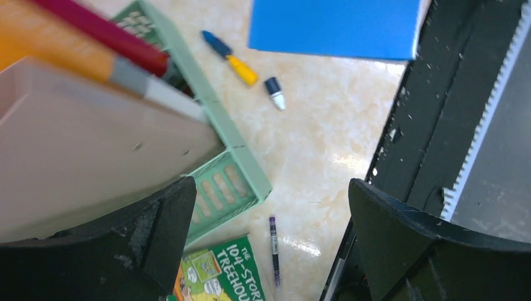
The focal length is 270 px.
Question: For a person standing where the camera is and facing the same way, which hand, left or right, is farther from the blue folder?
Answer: left

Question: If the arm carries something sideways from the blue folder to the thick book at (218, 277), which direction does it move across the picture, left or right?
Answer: left

